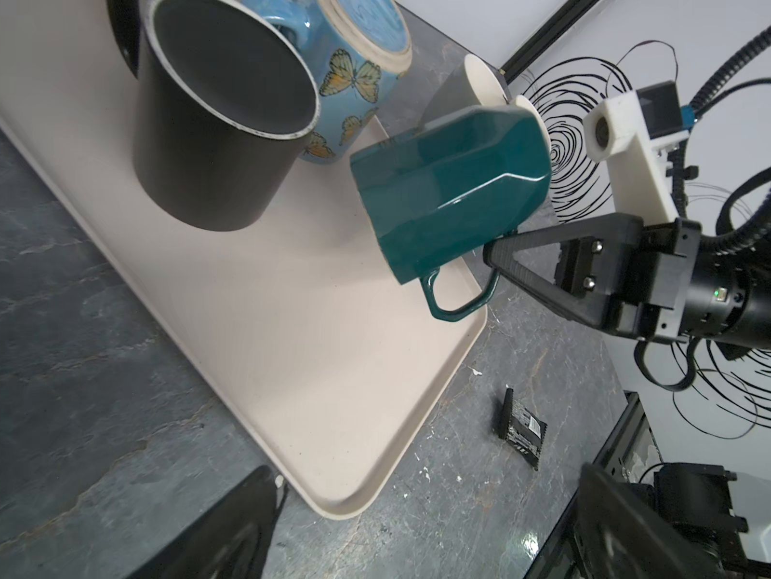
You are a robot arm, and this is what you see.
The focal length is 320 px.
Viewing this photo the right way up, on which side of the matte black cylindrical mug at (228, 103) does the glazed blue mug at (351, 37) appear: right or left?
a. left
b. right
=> b.
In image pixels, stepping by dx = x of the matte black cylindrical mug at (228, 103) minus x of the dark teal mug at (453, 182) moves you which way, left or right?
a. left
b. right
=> a.
